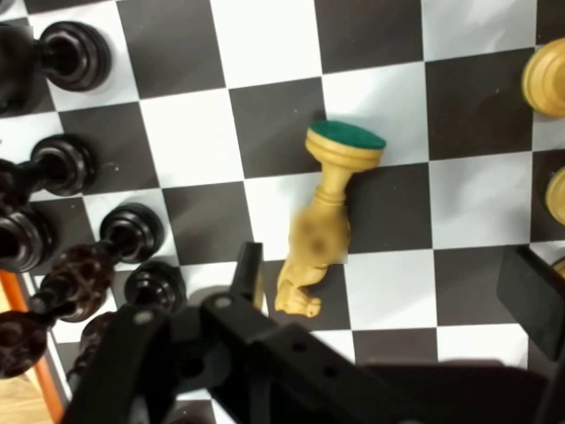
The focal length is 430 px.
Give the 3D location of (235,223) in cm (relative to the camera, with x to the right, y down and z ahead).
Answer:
(-2.1, 0.5, 19.7)

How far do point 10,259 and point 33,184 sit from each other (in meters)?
0.06

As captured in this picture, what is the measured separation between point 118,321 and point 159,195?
101 millimetres

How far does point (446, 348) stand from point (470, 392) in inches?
4.94

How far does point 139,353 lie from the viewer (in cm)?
9.4

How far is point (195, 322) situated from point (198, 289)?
0.10 meters

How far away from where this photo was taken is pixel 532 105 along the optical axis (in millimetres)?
155

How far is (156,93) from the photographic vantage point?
0.18 m

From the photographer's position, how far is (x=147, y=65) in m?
0.18

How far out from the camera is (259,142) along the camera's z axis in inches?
7.22

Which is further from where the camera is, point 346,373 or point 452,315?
point 452,315

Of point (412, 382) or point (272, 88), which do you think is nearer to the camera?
point (412, 382)

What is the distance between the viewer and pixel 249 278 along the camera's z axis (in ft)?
0.42

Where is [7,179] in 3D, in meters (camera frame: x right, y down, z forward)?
(-0.096, -0.011, 0.156)

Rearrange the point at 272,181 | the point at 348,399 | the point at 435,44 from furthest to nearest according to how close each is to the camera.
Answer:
1. the point at 272,181
2. the point at 435,44
3. the point at 348,399

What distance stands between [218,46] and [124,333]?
0.394 ft

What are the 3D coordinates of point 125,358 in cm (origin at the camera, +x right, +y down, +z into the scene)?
(-3.3, 3.1, 9.3)

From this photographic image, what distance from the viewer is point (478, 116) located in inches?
6.49

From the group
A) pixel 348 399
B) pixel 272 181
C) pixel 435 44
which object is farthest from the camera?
pixel 272 181

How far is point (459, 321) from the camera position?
0.637 ft

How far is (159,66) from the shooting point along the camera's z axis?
18.2 centimetres

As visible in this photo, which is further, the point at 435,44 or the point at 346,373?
the point at 435,44

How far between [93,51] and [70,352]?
160 millimetres
